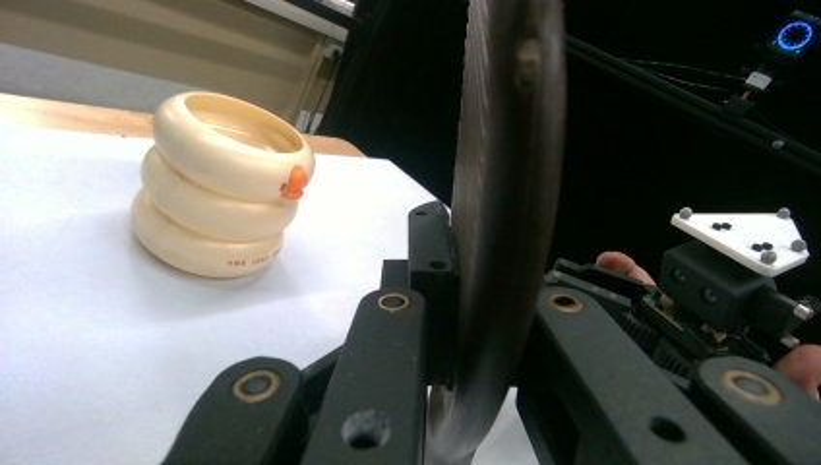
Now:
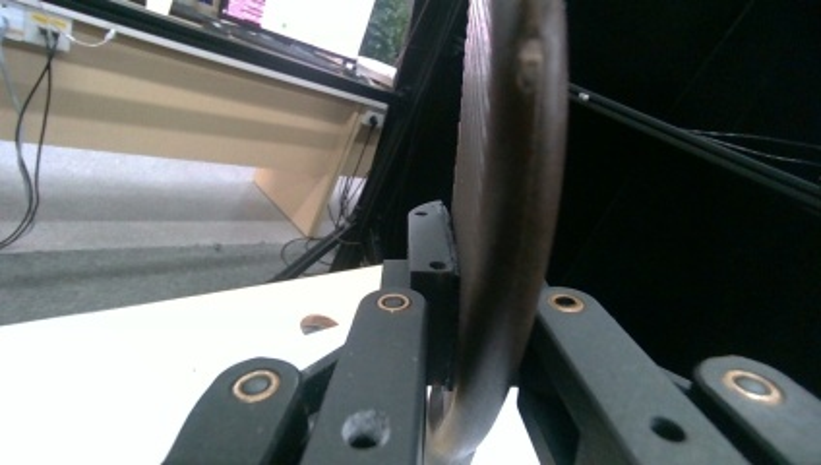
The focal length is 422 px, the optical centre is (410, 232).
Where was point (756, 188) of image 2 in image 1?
[672, 112]
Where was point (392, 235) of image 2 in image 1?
hidden
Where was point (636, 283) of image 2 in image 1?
[567, 203]
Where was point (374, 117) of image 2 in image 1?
[337, 50]
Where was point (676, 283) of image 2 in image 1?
[601, 202]
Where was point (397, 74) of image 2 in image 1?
[358, 0]
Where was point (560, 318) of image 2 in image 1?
on the gripper
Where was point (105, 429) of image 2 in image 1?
[41, 146]
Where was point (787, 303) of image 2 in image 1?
hidden
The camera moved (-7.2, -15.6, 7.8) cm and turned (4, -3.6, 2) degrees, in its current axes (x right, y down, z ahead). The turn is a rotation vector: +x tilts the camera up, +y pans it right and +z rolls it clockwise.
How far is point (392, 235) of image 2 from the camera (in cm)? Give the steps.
In image 1: hidden, so can't triangulate
Estimated depth ~ 159.3 cm
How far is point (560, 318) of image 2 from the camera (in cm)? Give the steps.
In image 1: it moves with the camera, so can't triangulate
Estimated depth ~ 7.1 cm
